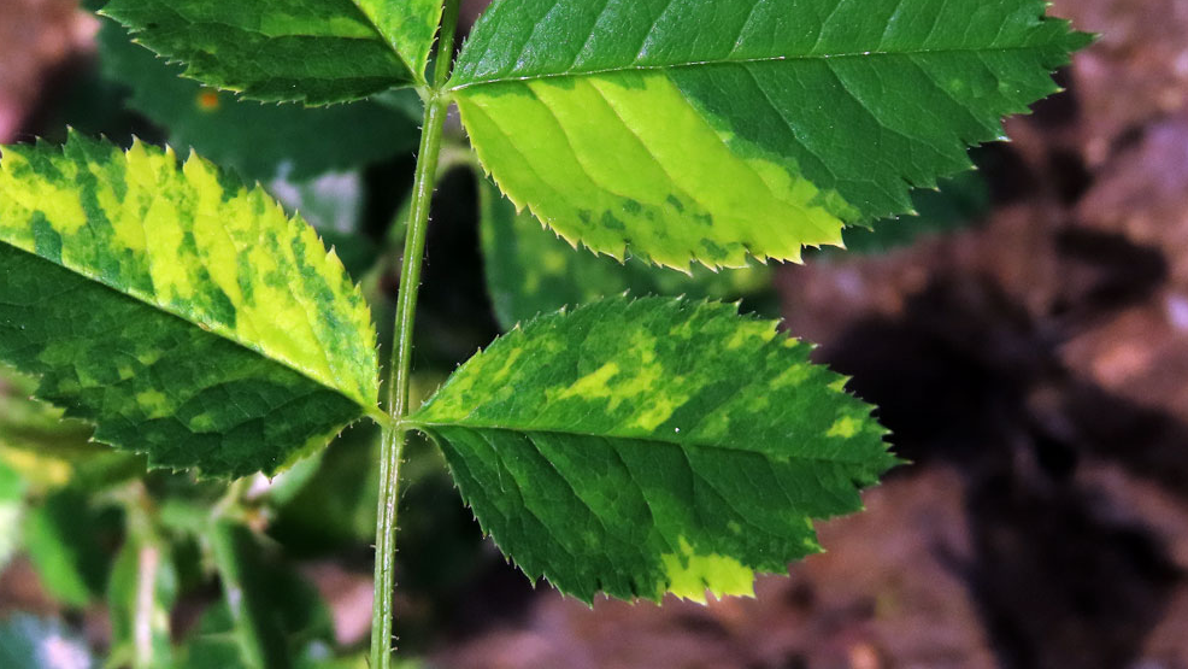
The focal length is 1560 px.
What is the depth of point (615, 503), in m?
0.101
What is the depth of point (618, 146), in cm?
10.2
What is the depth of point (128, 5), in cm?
9.8
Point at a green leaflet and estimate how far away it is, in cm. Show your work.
Position in the image: (745, 74)
Edges: (459, 104), (1078, 34)
Apparent size = sqrt((1078 - 459)**2 + (104 - 34)**2) = 623 px
Actual size ~ 4.0 cm
Distance = focal length * actual size / apparent size = 1560 * 4.0 / 623 = 10.0 cm
